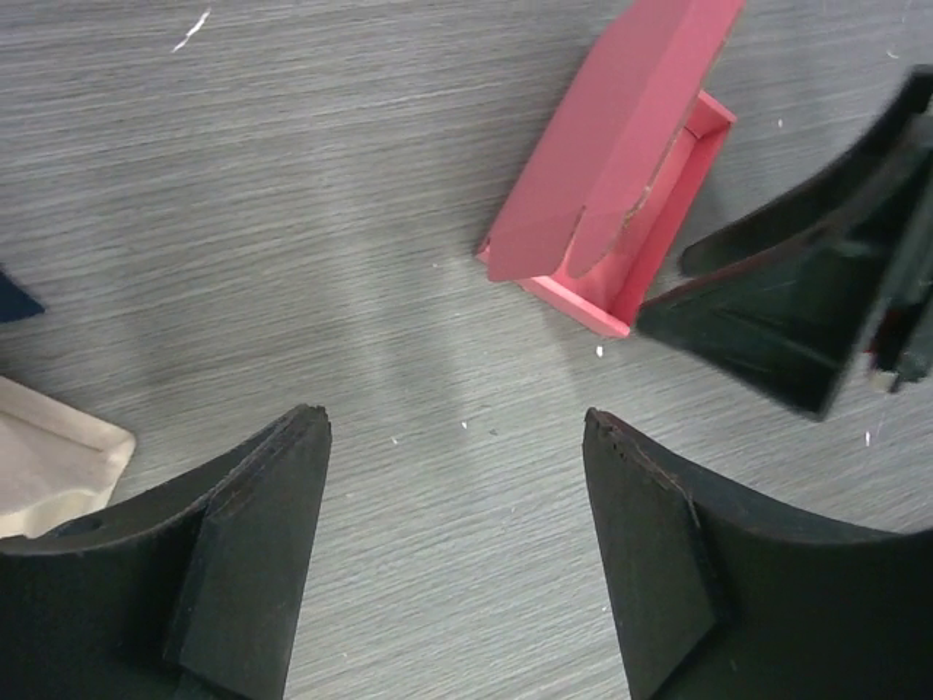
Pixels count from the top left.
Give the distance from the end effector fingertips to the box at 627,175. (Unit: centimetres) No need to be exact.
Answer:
9 centimeters
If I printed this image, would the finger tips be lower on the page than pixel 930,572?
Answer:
no
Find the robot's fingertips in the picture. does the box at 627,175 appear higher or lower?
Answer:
higher
